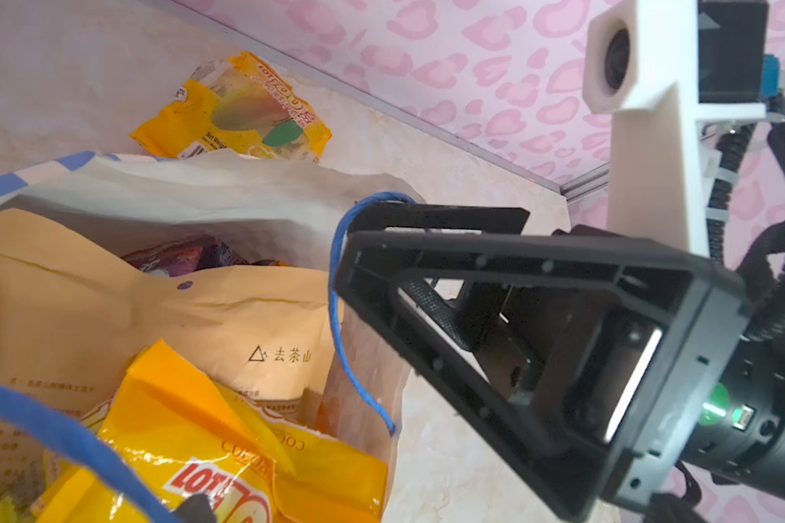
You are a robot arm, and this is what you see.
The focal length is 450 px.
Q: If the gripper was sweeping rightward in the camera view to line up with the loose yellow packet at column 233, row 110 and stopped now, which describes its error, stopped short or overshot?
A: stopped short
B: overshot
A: B
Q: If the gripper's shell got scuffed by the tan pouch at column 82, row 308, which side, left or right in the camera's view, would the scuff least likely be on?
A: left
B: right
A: B
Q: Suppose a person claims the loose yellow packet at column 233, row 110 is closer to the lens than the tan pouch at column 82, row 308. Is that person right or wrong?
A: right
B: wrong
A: B
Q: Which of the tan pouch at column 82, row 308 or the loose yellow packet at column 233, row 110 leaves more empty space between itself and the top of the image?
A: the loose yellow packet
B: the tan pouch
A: B
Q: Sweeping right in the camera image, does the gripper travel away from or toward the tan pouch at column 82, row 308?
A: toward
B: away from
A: B
